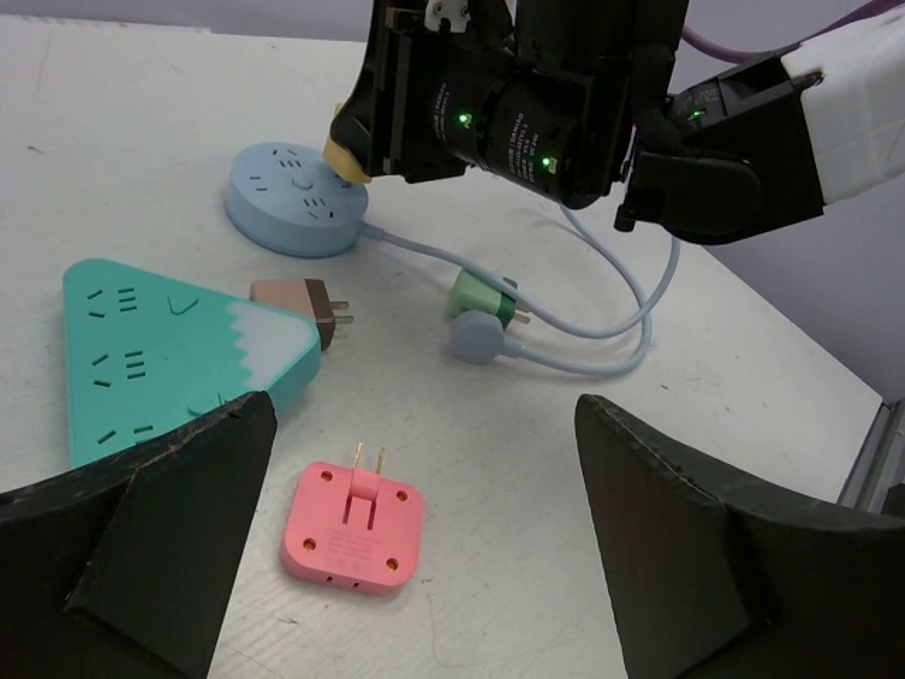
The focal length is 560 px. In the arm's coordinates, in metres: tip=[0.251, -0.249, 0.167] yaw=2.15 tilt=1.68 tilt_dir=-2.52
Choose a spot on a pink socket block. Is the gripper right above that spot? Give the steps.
Pink socket block: at (354, 526)
Spot straight below the gripper: (304, 609)
Gap right in the image ≈ 0.014 m
Gap up in the image ≈ 0.034 m
Image right, in the arm's axes = (cos(yaw), sin(yaw)) = (cos(2.15), sin(2.15)) = (-0.547, 0.837)
Image up, in the arm's axes = (-sin(yaw), cos(yaw)) = (-0.837, -0.547)
Move = gap right * image right + gap up * image up = 0.014 * (-0.547, 0.837) + 0.034 * (-0.837, -0.547) = (-0.036, -0.007) m
New position = tip + move = (0.251, -0.249) + (-0.036, -0.007) = (0.215, -0.256) m
Length of the move = sqrt((-0.036)^2 + (-0.007)^2) = 0.037 m
Lined up (within 0.02 m)? 0.037 >= 0.02, so no
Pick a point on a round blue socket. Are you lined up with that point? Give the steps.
Round blue socket: at (290, 204)
Spot straight below the gripper: (304, 609)
Gap right in the image ≈ -0.064 m
Gap up in the image ≈ 0.247 m
Image right, in the arm's axes = (cos(yaw), sin(yaw)) = (cos(2.15), sin(2.15)) = (-0.547, 0.837)
Image up, in the arm's axes = (-sin(yaw), cos(yaw)) = (-0.837, -0.547)
Move = gap right * image right + gap up * image up = -0.064 * (-0.547, 0.837) + 0.247 * (-0.837, -0.547) = (-0.172, -0.189) m
New position = tip + move = (0.251, -0.249) + (-0.172, -0.189) = (0.079, -0.438) m
Length of the move = sqrt((-0.172)^2 + (-0.189)^2) = 0.256 m
Lined up (within 0.02 m)? 0.256 >= 0.02, so no
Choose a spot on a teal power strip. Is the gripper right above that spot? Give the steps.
Teal power strip: at (161, 350)
Spot straight below the gripper: (304, 609)
Gap right in the image ≈ -0.094 m
Gap up in the image ≈ 0.092 m
Image right, in the arm's axes = (cos(yaw), sin(yaw)) = (cos(2.15), sin(2.15)) = (-0.547, 0.837)
Image up, in the arm's axes = (-sin(yaw), cos(yaw)) = (-0.837, -0.547)
Move = gap right * image right + gap up * image up = -0.094 * (-0.547, 0.837) + 0.092 * (-0.837, -0.547) = (-0.026, -0.129) m
New position = tip + move = (0.251, -0.249) + (-0.026, -0.129) = (0.225, -0.378) m
Length of the move = sqrt((-0.026)^2 + (-0.129)^2) = 0.132 m
Lined up (within 0.02 m)? 0.132 >= 0.02, so no
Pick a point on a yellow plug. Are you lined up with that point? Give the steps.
Yellow plug: at (337, 156)
Spot straight below the gripper: (304, 609)
Gap right in the image ≈ -0.043 m (measured parallel to the ground, though from here the point appears right of the landing spot)
Gap up in the image ≈ 0.284 m
Image right, in the arm's axes = (cos(yaw), sin(yaw)) = (cos(2.15), sin(2.15)) = (-0.547, 0.837)
Image up, in the arm's axes = (-sin(yaw), cos(yaw)) = (-0.837, -0.547)
Move = gap right * image right + gap up * image up = -0.043 * (-0.547, 0.837) + 0.284 * (-0.837, -0.547) = (-0.214, -0.191) m
New position = tip + move = (0.251, -0.249) + (-0.214, -0.191) = (0.037, -0.440) m
Length of the move = sqrt((-0.214)^2 + (-0.191)^2) = 0.287 m
Lined up (within 0.02 m)? 0.287 >= 0.02, so no
